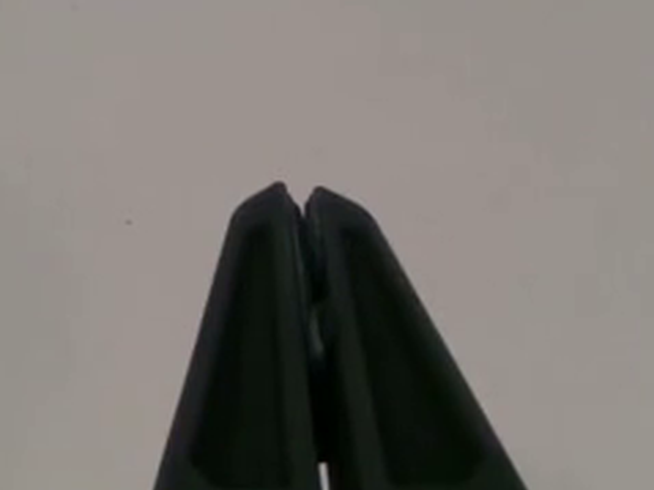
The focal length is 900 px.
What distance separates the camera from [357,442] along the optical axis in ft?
0.251

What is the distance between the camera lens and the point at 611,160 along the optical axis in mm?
358

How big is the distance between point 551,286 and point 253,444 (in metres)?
0.257

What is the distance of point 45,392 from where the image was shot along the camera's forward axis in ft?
0.896

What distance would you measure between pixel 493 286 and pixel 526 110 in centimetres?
8.8

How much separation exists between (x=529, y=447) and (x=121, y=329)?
5.27 inches

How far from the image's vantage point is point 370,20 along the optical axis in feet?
1.280

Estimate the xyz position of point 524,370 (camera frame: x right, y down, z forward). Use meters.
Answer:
(0.063, 0.041, 0.299)

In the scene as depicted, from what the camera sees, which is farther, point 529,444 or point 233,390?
point 529,444

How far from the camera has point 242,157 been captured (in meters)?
0.336

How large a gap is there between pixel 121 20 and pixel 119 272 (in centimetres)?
12.8

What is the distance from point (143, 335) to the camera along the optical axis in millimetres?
288

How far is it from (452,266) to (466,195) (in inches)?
1.32

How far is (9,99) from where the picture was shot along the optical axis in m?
0.339

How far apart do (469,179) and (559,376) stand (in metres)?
0.083

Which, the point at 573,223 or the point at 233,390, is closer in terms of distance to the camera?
the point at 233,390

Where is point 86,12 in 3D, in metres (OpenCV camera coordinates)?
(-0.103, -0.099, 0.373)

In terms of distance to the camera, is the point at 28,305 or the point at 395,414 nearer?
the point at 395,414

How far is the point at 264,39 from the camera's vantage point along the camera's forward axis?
0.376 meters

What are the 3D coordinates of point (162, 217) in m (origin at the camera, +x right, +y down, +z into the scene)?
(-0.059, -0.010, 0.314)

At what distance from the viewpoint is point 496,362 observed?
29.9 cm
